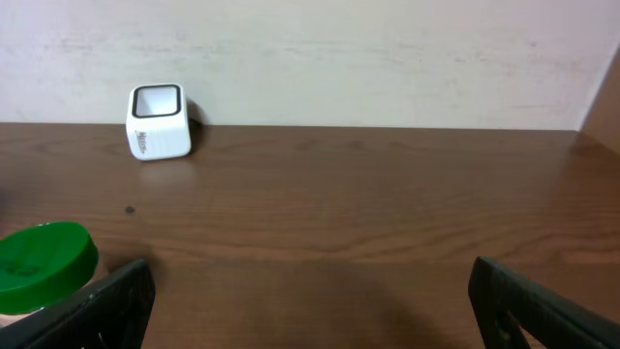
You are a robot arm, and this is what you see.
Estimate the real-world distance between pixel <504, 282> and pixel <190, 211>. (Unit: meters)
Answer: About 0.357 m
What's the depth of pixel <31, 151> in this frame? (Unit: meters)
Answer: About 0.506 m
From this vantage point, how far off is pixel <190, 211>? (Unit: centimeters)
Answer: About 38.1 cm
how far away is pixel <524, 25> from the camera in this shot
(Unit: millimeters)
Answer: About 523 mm
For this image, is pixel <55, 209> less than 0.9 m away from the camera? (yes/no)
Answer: Yes
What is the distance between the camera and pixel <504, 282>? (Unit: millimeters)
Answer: About 80 mm
